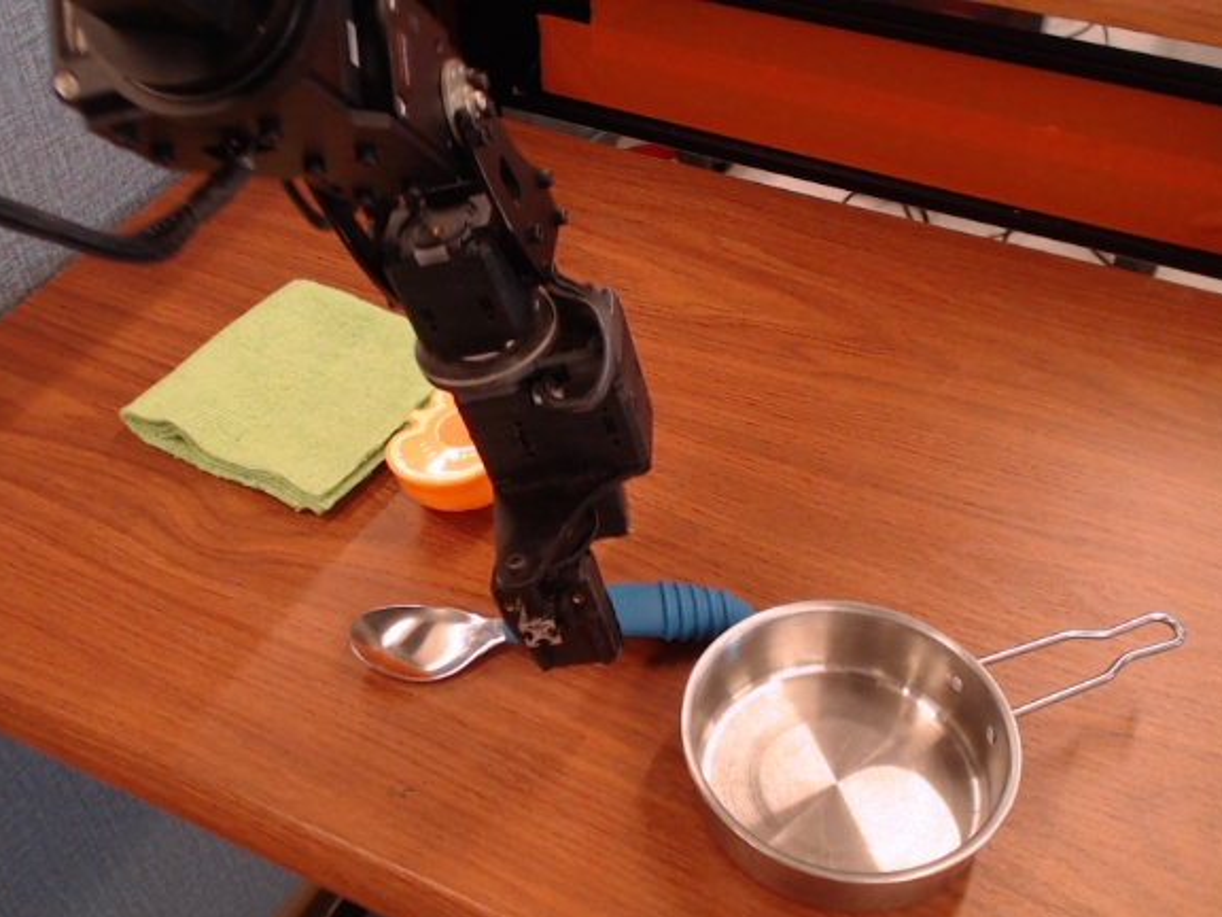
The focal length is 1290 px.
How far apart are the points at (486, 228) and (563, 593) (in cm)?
10.4
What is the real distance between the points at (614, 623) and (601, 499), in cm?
6.0
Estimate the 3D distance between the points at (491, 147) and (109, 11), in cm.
10.7
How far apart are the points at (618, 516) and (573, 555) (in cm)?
7.2
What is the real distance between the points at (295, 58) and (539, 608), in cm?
17.3
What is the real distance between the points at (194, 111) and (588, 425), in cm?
15.0
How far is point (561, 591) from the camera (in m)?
0.358
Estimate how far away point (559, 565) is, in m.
0.359
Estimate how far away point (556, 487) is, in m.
0.360
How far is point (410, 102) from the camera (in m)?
0.259
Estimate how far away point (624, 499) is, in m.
0.426
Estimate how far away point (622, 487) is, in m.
0.425
